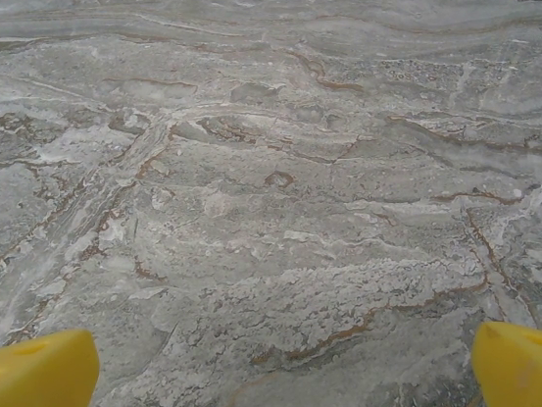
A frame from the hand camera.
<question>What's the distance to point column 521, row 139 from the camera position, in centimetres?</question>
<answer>22 centimetres.</answer>
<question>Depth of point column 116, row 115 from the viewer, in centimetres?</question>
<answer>24 centimetres.</answer>
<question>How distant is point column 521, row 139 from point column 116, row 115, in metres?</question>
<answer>0.25 metres.</answer>
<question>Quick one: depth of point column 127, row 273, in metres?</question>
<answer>0.17 metres.</answer>
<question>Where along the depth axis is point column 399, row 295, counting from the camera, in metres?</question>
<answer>0.16 metres.</answer>
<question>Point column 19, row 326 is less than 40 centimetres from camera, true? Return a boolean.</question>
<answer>True</answer>
